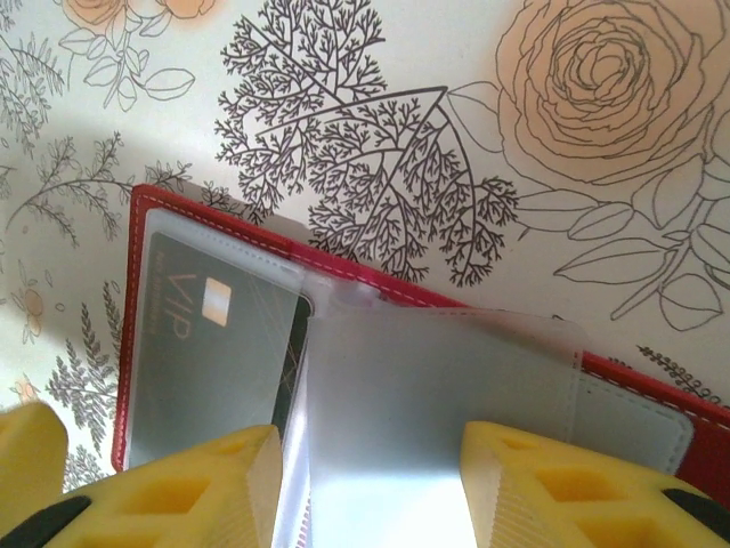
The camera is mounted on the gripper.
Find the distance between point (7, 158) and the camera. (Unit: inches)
6.8 inches

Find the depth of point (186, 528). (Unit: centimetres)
5.6 centimetres

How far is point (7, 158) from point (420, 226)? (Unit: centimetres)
17.4 centimetres

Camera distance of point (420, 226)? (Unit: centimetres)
9.6 centimetres

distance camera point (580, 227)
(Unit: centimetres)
8.1 centimetres

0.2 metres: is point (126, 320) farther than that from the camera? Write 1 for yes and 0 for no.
0

